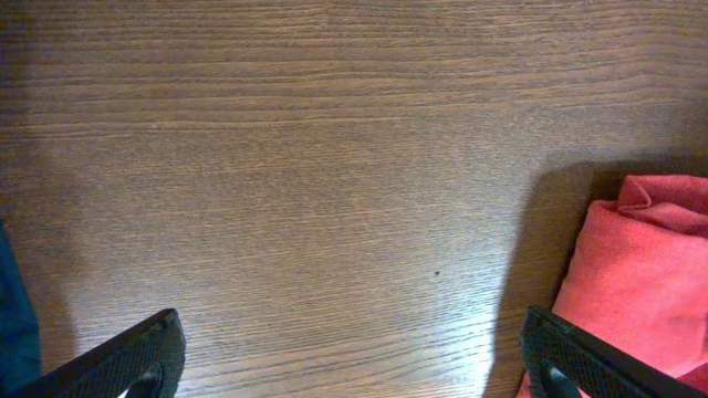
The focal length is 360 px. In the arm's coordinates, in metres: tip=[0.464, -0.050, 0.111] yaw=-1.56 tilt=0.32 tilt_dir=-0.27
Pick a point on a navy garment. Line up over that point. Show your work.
Navy garment: at (20, 359)
Going straight down, the gripper lands at: (334, 227)
Error right in the picture ≈ -0.174 m
Error up in the picture ≈ -0.070 m
Picture right, in the arm's axes = (cos(yaw), sin(yaw)) = (cos(-1.56), sin(-1.56)) = (0.011, -1.000)
Picture up, in the arm's axes = (-sin(yaw), cos(yaw)) = (1.000, 0.011)
Move = error right · picture right + error up · picture up = -0.174 · (0.011, -1.000) + (-0.070) · (1.000, 0.011) = (-0.072, 0.173) m
Target = tip + move = (0.464, -0.050) + (-0.072, 0.173) = (0.392, 0.123) m
Length of the move = √((-0.072)² + 0.173²) = 0.187 m
Lined up to begin with (within 0.02 m)? 0.187 ≥ 0.02, so no
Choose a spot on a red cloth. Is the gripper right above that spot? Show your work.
Red cloth: at (633, 296)
Going straight down, the gripper lands at: (334, 227)
Error right in the picture ≈ 0.167 m
Error up in the picture ≈ -0.034 m
Picture right, in the arm's axes = (cos(yaw), sin(yaw)) = (cos(-1.56), sin(-1.56)) = (0.011, -1.000)
Picture up, in the arm's axes = (-sin(yaw), cos(yaw)) = (1.000, 0.011)
Move = error right · picture right + error up · picture up = 0.167 · (0.011, -1.000) + (-0.034) · (1.000, 0.011) = (-0.032, -0.167) m
Target = tip + move = (0.464, -0.050) + (-0.032, -0.167) = (0.432, -0.217) m
Length of the move = √((-0.032)² + (-0.167)²) = 0.170 m
Lined up (within 0.02 m)? 0.170 ≥ 0.02, so no
